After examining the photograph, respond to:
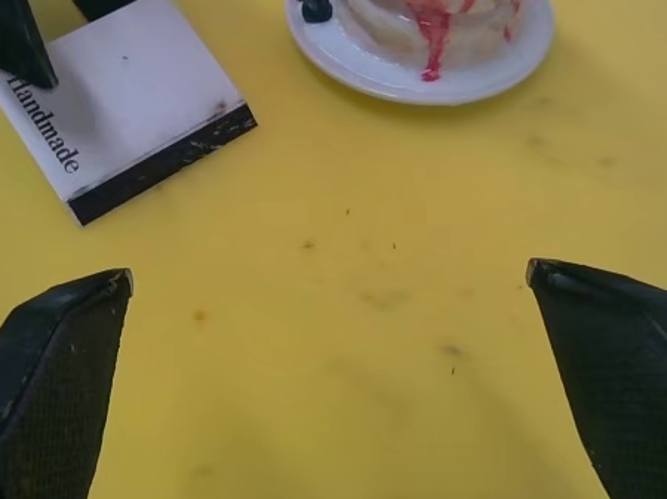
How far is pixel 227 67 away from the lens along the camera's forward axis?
25.9 cm

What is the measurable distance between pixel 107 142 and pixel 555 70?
20.6cm

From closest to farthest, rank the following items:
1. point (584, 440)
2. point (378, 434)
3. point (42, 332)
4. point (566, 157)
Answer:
point (42, 332) → point (584, 440) → point (378, 434) → point (566, 157)

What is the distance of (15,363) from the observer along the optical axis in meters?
0.064

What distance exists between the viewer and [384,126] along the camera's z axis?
0.254m

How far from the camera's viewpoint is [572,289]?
0.306 feet

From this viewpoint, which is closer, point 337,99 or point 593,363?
point 593,363

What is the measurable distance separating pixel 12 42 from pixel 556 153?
0.706ft

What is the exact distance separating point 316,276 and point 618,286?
0.457 ft

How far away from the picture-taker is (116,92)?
0.222 meters

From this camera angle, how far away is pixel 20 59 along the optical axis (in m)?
0.175

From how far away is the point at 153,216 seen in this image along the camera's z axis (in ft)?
0.725

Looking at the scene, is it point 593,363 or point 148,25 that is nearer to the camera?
point 593,363

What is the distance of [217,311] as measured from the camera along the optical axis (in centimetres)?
20.5

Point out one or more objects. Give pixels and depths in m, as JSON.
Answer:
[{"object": "plate", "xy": [405, 77], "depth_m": 0.247}]

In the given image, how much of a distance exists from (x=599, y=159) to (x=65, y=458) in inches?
9.63

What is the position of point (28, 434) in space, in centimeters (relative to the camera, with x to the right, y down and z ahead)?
(-3.3, 2.0, 6.1)

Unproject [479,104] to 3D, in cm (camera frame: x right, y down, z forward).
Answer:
(6.5, -6.6, 26.4)
